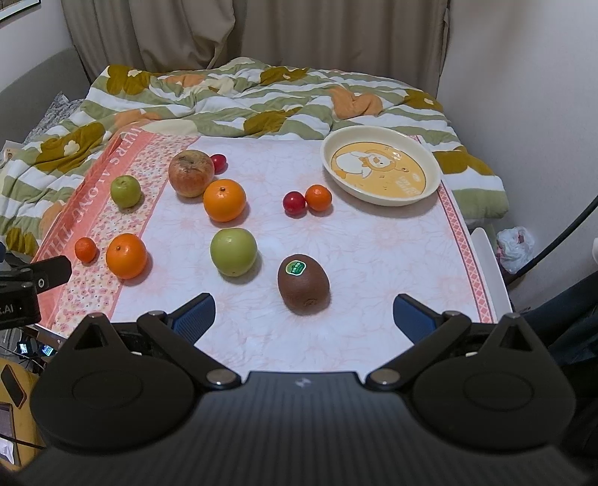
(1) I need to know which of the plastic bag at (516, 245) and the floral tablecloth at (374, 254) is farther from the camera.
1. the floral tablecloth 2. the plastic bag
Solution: 2
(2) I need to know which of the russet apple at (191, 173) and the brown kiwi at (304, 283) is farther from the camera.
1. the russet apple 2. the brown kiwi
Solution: 1
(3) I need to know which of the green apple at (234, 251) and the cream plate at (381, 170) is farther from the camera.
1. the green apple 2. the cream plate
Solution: 2
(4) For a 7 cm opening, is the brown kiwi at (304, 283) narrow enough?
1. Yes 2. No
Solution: 1
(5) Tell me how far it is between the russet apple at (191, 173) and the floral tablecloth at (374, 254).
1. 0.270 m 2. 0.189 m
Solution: 1
